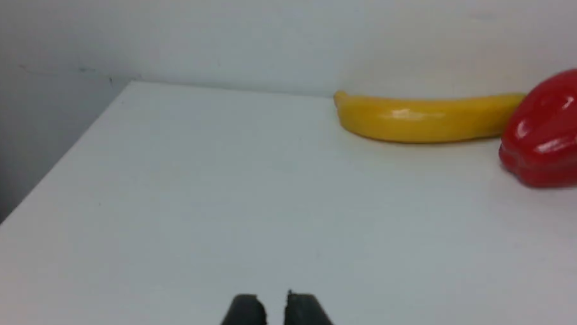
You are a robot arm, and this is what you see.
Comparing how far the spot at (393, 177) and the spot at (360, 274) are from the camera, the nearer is the spot at (360, 274).
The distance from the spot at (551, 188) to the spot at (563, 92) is seven centimetres.
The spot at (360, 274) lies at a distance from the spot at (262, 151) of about fifteen centimetres.
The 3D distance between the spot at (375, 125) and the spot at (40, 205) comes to twenty-seven centimetres.
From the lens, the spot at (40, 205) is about forty-one centimetres away.
